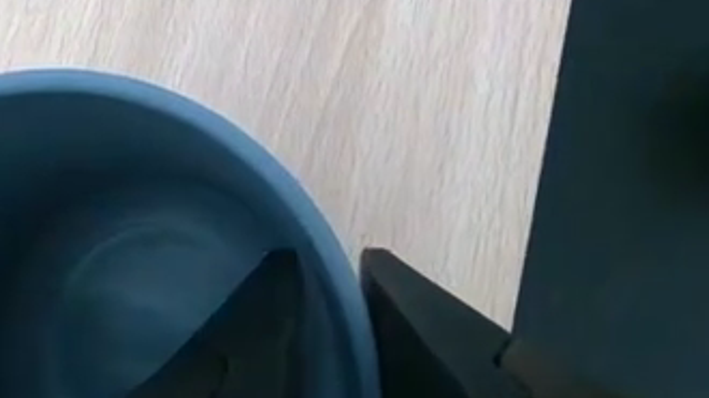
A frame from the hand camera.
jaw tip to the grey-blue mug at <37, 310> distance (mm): 70
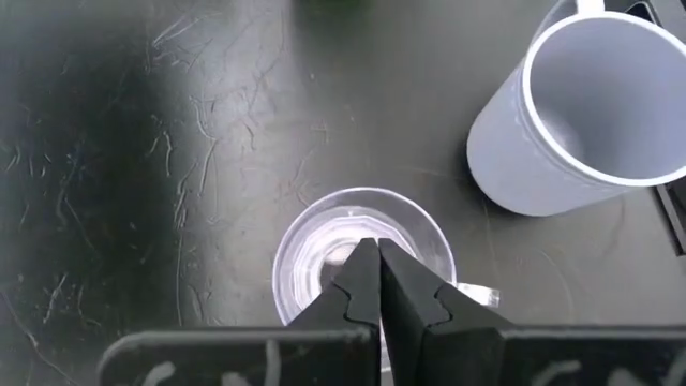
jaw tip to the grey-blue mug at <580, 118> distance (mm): 188
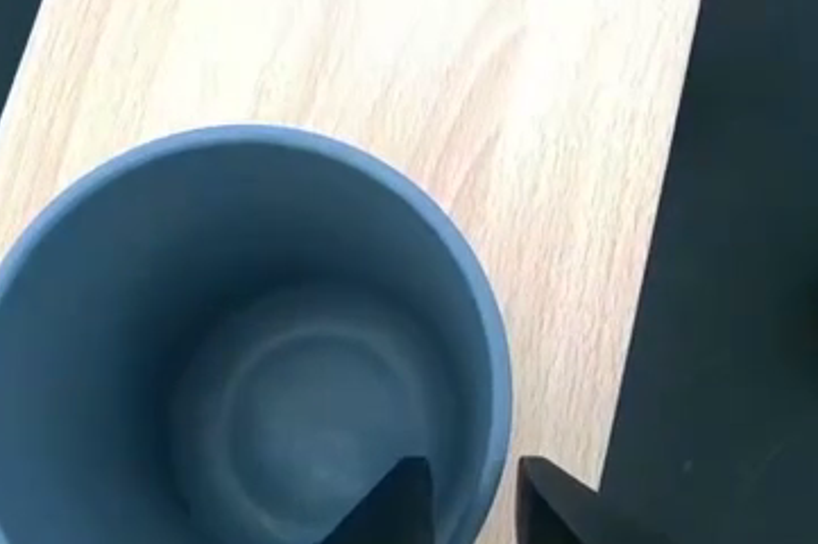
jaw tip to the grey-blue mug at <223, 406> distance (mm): 82
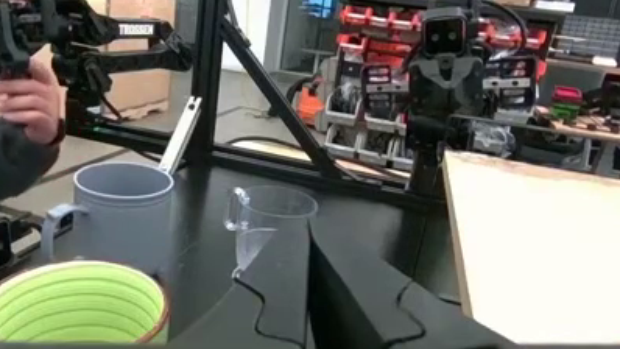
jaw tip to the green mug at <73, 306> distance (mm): 214
